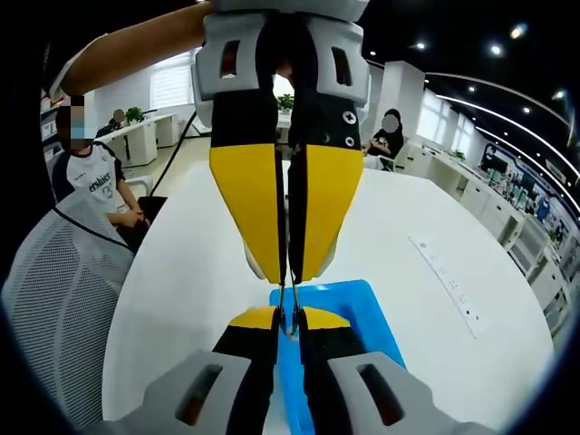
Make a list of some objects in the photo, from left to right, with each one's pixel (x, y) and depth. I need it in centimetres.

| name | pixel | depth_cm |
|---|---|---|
| white desk | [166, 126] | 297.4 |
| green potted plant | [285, 102] | 260.2 |
| blue plastic tray | [354, 301] | 22.6 |

